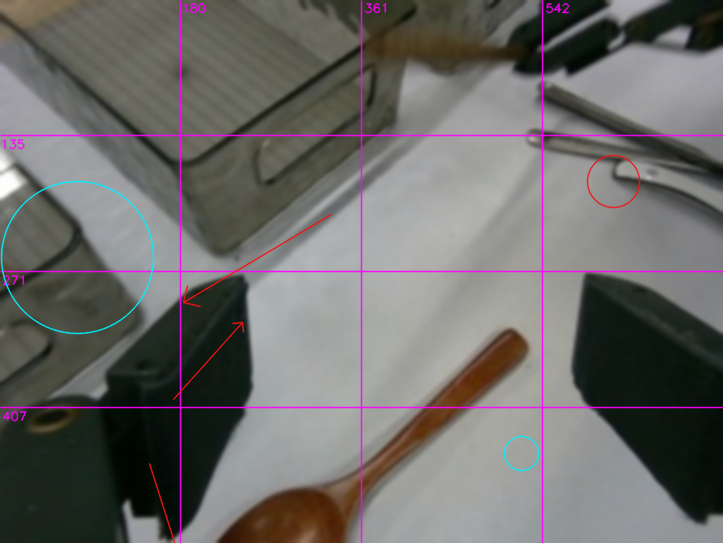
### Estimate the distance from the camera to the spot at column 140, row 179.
263 mm.

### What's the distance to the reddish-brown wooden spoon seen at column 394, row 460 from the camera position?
212 mm.

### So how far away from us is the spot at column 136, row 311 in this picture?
239 mm.

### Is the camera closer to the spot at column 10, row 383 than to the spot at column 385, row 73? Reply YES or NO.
YES.

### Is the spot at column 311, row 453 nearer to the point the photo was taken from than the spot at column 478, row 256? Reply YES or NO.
YES.

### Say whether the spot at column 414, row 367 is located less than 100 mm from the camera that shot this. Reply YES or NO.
NO.

